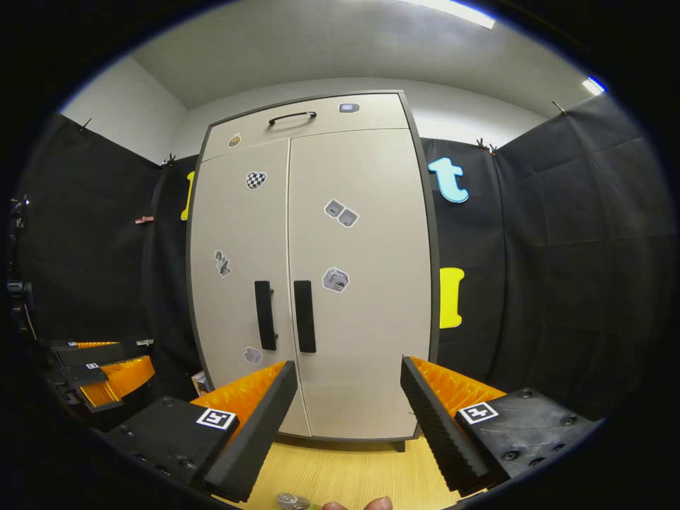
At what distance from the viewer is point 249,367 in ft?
1.284

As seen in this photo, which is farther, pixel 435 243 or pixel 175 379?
pixel 175 379

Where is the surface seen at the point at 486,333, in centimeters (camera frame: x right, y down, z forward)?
(75.5, 45.4, 92.3)

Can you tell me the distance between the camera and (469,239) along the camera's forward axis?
0.964 meters

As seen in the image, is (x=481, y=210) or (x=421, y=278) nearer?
(x=421, y=278)

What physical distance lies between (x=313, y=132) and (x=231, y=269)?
37.6 centimetres

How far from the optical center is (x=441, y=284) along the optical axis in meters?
0.947

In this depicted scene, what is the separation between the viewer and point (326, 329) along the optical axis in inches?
14.85

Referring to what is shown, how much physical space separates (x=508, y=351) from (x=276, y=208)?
1.237m

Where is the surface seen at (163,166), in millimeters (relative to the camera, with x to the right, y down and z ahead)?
(-1052, -606, 952)

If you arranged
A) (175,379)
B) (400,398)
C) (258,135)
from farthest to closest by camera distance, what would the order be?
(175,379) > (258,135) > (400,398)

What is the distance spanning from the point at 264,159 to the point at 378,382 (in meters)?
0.564

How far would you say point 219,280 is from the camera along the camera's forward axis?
415 mm

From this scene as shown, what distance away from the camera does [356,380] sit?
0.363 m

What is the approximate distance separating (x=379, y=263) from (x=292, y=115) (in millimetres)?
435

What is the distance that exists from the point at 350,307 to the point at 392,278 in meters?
0.089

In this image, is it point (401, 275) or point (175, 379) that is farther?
point (175, 379)

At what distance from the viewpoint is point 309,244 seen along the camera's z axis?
39.6cm

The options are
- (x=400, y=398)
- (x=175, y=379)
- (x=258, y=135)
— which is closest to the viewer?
(x=400, y=398)

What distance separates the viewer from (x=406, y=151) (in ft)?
1.290

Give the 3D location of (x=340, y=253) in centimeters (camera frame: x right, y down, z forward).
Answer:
(0.1, -0.2, 38.7)

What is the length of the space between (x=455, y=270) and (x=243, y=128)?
1.024m

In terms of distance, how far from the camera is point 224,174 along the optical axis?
0.444 m
